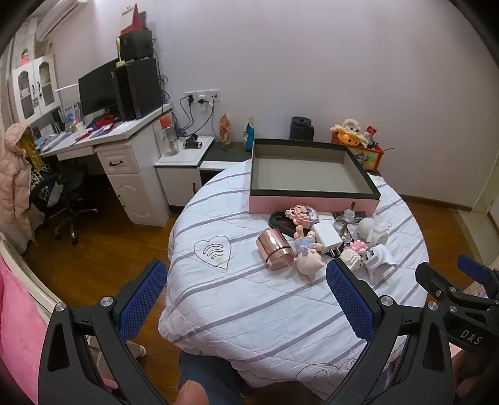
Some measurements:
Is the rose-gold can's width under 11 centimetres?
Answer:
Yes.
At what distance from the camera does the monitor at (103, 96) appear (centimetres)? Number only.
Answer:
98.5
